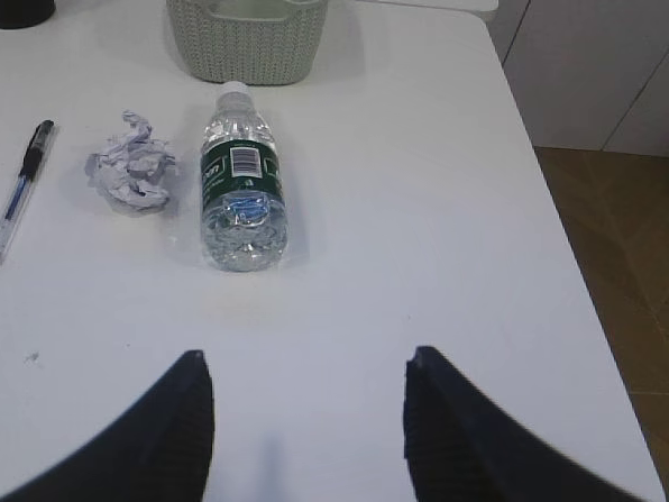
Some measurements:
<question>what sideways move puts the gripper in line with the basket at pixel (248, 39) in inches?</question>
<answer>Left by 1.7 inches.</answer>
<question>what sideways move puts the gripper in line with the waste paper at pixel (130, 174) in inches?</question>
<answer>Left by 4.9 inches.</answer>
<question>What's the forward offset of the waste paper from the fingertips along the tool axis in inches?</question>
<answer>Approx. 11.7 inches.</answer>
